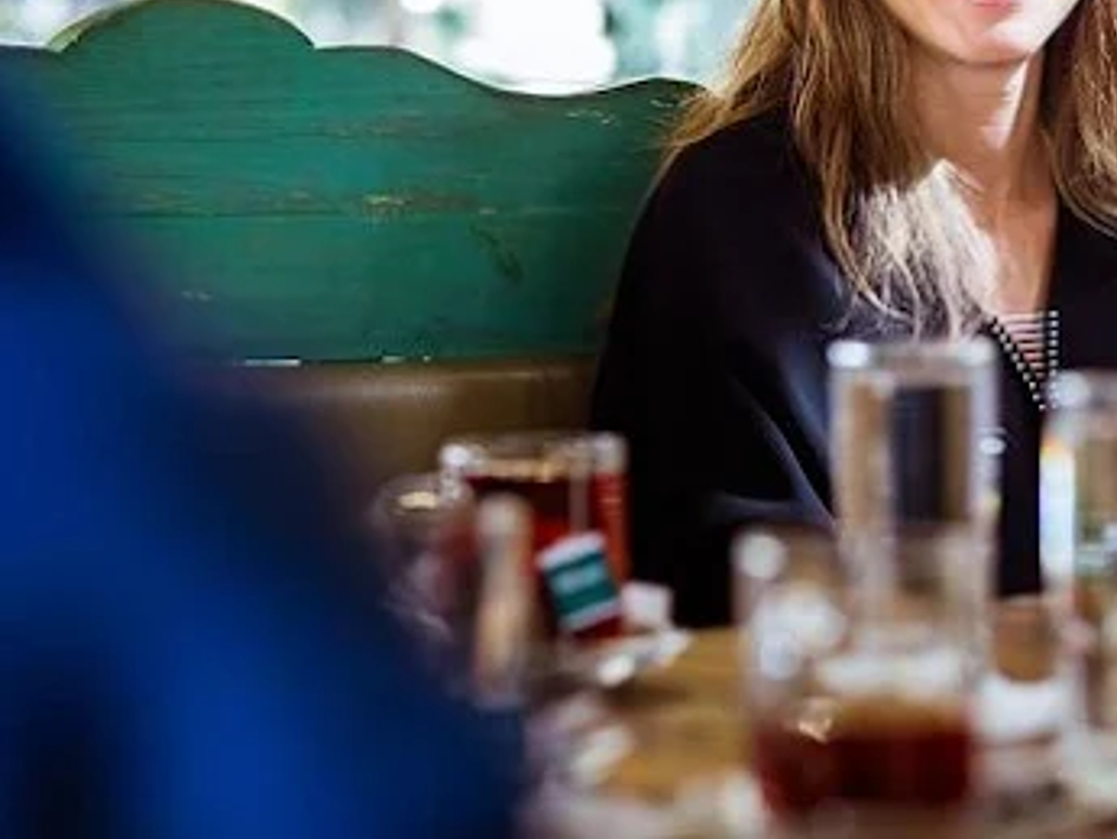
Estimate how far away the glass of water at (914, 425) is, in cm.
169.2
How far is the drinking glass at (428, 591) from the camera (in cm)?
153.7
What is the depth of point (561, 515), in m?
1.729
